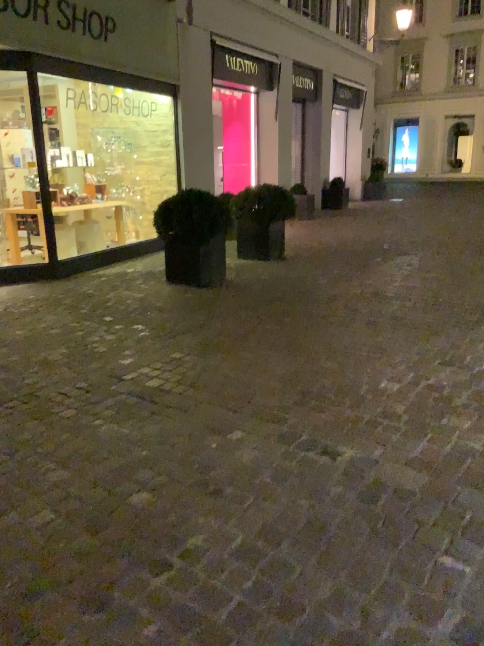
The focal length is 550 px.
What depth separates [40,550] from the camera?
79.0 inches

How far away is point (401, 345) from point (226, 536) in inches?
95.1

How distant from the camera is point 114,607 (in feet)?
5.70

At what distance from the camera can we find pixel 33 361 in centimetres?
394

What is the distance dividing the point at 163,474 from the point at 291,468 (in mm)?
575

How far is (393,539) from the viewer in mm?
2044

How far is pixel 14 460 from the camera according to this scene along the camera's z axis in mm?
2641

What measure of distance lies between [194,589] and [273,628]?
0.96 ft

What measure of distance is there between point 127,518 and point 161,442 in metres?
0.63

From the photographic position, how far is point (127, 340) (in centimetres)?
435

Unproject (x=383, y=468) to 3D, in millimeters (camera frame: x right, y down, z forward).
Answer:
(634, 655, 2499)

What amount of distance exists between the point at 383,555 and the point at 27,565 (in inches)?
49.0

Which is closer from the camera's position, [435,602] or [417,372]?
[435,602]

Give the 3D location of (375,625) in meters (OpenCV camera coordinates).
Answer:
(0.40, 0.91, 1.67)

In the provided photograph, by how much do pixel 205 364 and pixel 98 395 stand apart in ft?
2.58

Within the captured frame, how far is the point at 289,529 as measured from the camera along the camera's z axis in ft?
6.89

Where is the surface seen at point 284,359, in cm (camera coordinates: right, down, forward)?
(29, 25, 386)

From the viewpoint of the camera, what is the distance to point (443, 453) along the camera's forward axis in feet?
8.58

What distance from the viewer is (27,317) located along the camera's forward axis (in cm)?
498
